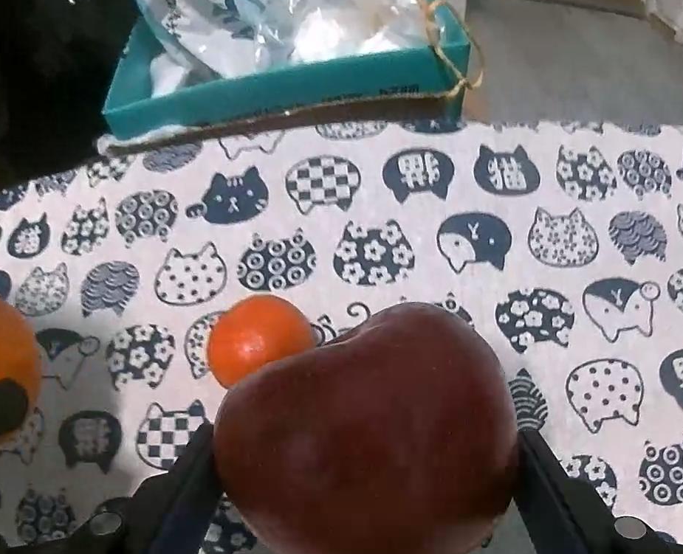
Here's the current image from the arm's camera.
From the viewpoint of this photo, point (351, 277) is 23 cm away.
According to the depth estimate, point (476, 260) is 23 cm from the camera.
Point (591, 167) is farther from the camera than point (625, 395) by 6 cm.
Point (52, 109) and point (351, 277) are 61 cm apart.
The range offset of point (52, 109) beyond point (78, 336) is 33 cm.
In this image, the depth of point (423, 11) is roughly 35 cm.
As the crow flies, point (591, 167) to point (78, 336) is 31 cm.
